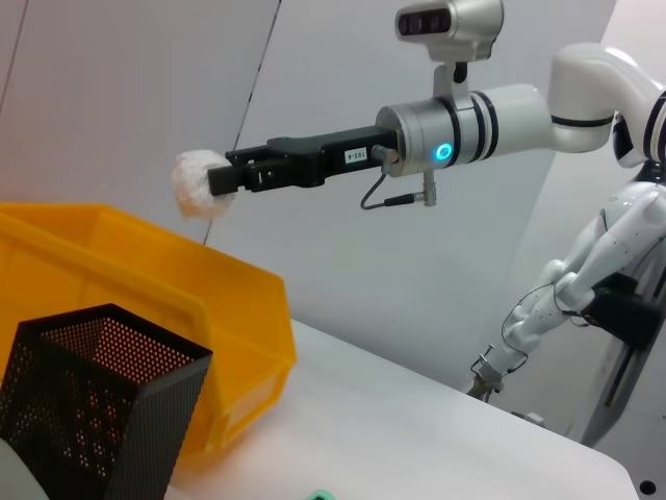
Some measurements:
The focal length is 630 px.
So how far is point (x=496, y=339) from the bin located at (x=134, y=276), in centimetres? 208.9 centimetres
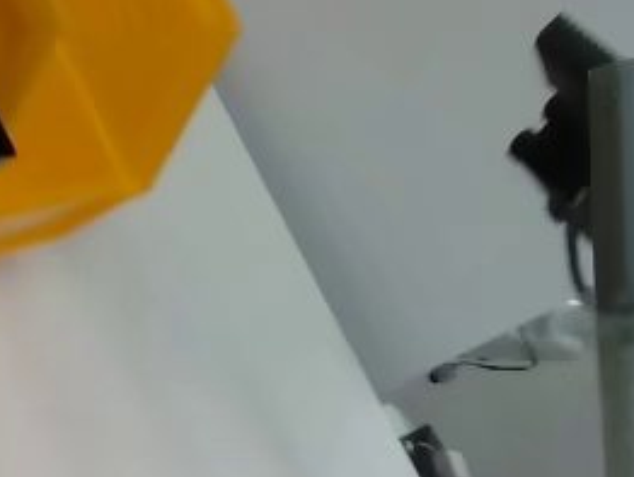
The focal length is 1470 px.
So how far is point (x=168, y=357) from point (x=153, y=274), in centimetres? 4.4 centimetres
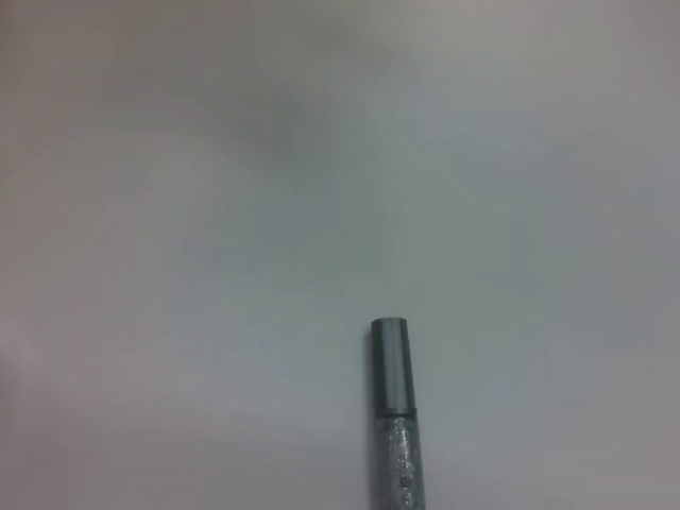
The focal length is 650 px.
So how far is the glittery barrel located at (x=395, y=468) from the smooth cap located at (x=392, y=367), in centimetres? 3.2 centimetres
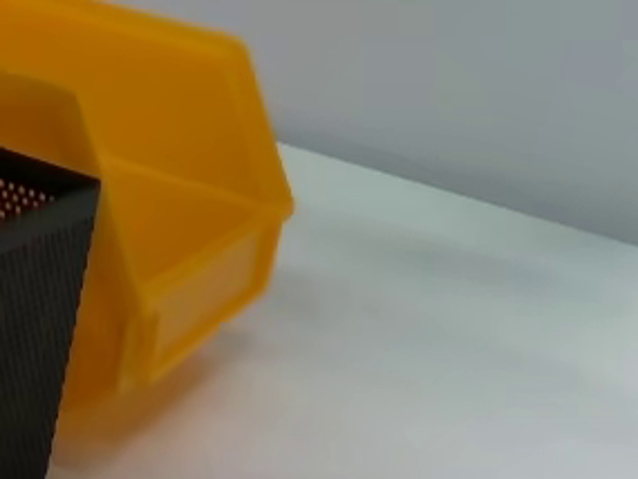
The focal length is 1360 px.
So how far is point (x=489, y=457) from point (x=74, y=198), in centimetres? 22.1 centimetres
